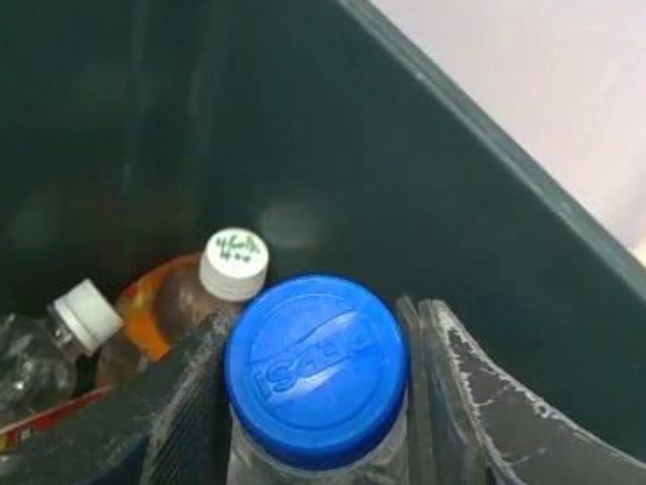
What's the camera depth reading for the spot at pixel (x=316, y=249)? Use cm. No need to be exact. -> 33 cm
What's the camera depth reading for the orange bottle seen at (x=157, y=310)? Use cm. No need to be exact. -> 38 cm
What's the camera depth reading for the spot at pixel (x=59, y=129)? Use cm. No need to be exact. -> 30 cm
